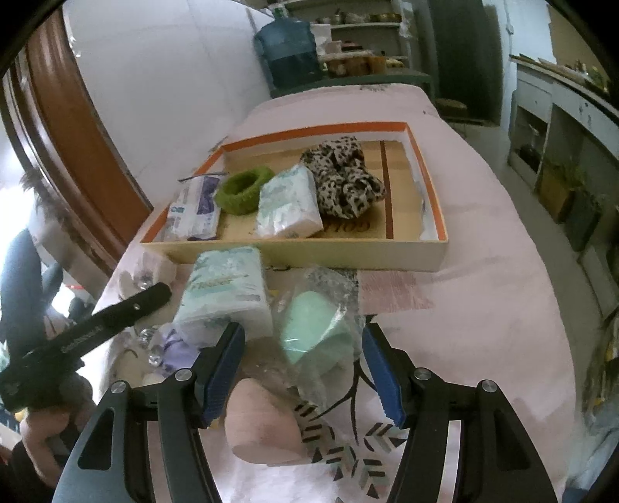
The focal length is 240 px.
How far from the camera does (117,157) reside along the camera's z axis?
0.266 meters

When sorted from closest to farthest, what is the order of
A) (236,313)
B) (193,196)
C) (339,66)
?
(236,313) → (193,196) → (339,66)

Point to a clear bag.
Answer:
(317, 333)

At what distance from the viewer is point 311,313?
0.403 feet

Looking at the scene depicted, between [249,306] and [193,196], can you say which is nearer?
[249,306]

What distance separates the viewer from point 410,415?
0.059 m

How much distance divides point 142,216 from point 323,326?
38.1 cm

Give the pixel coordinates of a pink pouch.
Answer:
(263, 422)

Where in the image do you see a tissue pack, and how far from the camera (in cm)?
(226,290), 12.2 cm

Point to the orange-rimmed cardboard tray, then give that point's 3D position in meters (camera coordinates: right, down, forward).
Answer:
(433, 217), at (0.102, -0.038, 0.168)

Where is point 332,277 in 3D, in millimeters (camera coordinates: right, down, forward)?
(20, 10, 175)

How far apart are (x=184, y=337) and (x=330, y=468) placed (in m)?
0.111

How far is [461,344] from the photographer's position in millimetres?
123

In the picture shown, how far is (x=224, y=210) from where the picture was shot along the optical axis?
0.253 m

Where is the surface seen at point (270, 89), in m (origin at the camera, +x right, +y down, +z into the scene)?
(-0.175, -0.870, 0.949)

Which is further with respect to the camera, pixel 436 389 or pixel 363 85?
pixel 363 85

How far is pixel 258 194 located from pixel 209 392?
0.209m

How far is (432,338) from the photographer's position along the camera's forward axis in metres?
0.132

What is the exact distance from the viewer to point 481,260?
0.510 ft

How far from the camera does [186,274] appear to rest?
215 mm

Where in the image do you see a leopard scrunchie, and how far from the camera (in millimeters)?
(342,182), 195 millimeters

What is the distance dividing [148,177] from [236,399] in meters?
0.410
